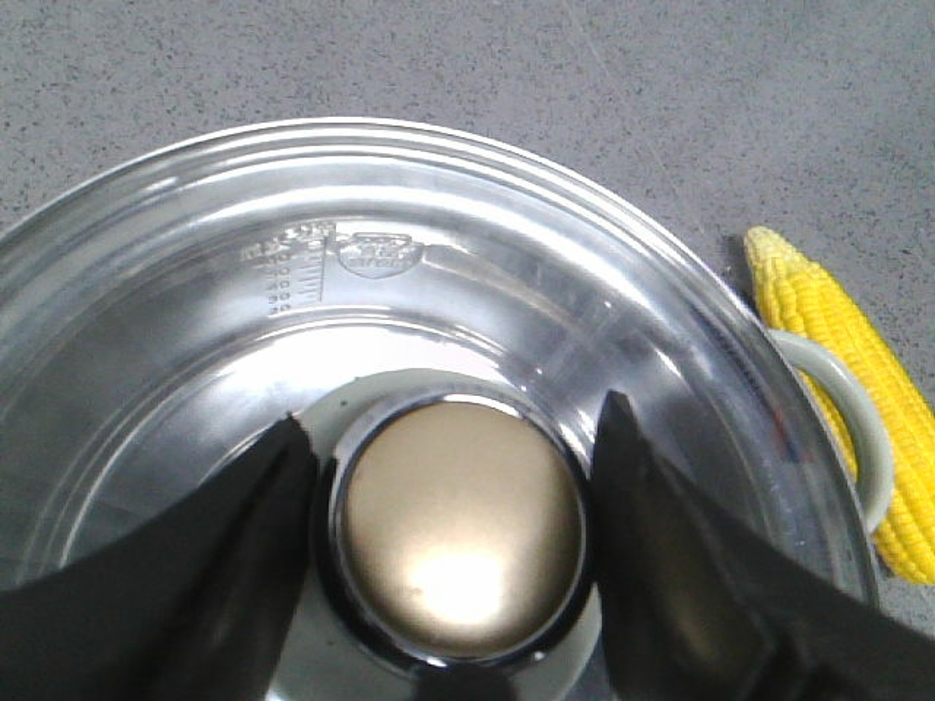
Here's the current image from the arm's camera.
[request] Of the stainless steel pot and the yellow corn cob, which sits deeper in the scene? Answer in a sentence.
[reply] Of the stainless steel pot and the yellow corn cob, the more remote from the camera is the yellow corn cob.
